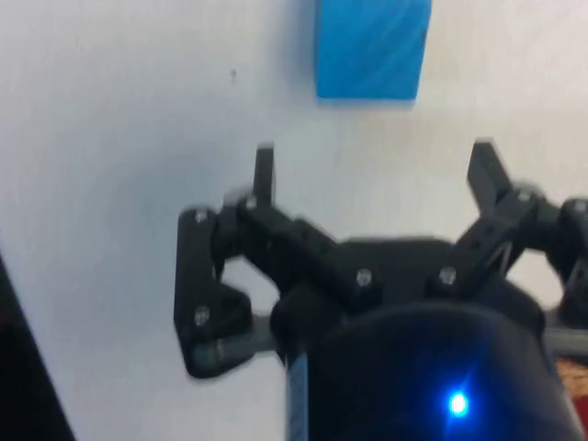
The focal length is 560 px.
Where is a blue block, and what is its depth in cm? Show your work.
Position in the image: (368, 40)
Edge pixels: (315, 50), (424, 50)
Apparent size = 424 - 315 = 109 px
Actual size ~ 5.0 cm
Depth = focal length * actual size / apparent size = 560 * 5.0 / 109 = 25.7 cm
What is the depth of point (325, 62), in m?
0.260
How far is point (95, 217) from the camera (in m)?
0.371
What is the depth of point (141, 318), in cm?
42.3
